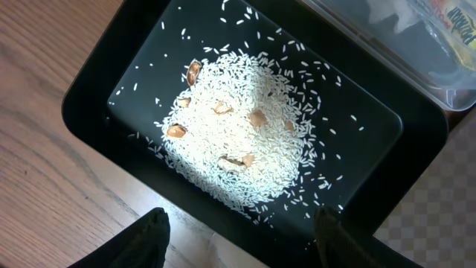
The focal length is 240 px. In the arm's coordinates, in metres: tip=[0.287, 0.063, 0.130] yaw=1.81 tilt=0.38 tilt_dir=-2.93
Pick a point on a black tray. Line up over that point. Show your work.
Black tray: at (399, 144)
Going straight down, the gripper lands at: (237, 158)
Offset right in the image ≈ 0.155 m
Offset up in the image ≈ 0.017 m
Image right, in the arm's axes = (cos(yaw), sin(yaw)) = (cos(1.81), sin(1.81)) = (-0.237, 0.972)
Image up, in the arm's axes = (-sin(yaw), cos(yaw)) = (-0.972, -0.237)
Move = offset right * image right + offset up * image up = 0.155 * (-0.237, 0.972) + 0.017 * (-0.972, -0.237) = (-0.053, 0.147) m
Target = tip + move = (0.287, 0.063) + (-0.053, 0.147) = (0.234, 0.210) m
Distance to move = sqrt((-0.053)^2 + 0.147^2) = 0.156 m
Already lined up (within 0.02 m)? 0.156 >= 0.02, so no
